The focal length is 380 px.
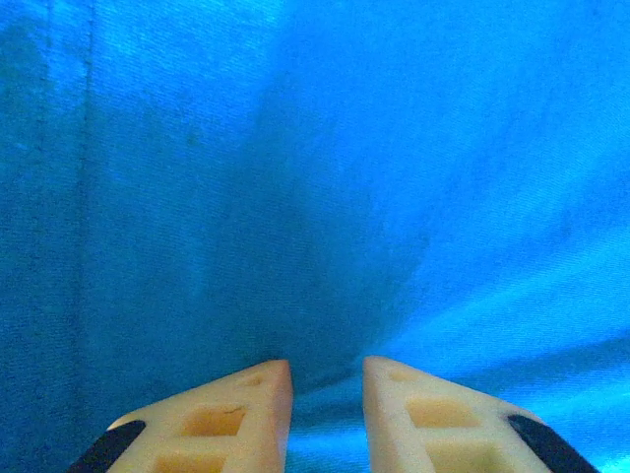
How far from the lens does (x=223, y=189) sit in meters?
0.084

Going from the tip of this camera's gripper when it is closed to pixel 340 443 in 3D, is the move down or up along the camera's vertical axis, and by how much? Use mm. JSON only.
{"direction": "down", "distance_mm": 19}

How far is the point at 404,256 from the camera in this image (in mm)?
94

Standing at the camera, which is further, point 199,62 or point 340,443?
point 340,443

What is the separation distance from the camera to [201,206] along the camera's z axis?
8.4cm

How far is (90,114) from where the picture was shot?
7.5cm

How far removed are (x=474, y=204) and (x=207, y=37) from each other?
0.237ft

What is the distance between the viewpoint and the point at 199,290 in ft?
0.282

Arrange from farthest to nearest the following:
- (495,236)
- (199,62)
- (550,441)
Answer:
(495,236) > (199,62) > (550,441)

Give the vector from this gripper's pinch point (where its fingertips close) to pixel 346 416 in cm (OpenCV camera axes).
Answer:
(0.5, 1.1, 0.4)

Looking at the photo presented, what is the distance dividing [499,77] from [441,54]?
1.6 cm

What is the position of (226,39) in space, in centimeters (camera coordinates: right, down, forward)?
(-1.9, -4.0, 7.8)

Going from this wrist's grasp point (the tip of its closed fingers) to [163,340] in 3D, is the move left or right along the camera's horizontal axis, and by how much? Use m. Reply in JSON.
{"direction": "left", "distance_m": 0.036}

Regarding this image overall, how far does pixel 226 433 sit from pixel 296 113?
0.215ft

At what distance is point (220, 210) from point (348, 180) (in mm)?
30

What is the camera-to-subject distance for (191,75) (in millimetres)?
78

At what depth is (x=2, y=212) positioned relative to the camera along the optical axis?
0.233ft

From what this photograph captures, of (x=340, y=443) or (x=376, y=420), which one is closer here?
(x=376, y=420)

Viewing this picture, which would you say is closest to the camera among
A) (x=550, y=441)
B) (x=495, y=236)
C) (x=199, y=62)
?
(x=550, y=441)

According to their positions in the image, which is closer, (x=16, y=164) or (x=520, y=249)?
(x=16, y=164)

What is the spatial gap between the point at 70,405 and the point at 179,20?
0.081 m

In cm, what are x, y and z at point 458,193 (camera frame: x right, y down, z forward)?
(3.5, -1.1, 9.5)

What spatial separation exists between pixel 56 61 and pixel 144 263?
0.138 feet

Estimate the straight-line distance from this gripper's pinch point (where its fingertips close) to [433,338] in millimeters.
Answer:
30

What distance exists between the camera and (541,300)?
0.340 feet

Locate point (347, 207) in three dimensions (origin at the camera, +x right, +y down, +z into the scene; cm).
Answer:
(0.7, -0.7, 8.9)

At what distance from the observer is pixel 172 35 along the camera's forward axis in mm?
75
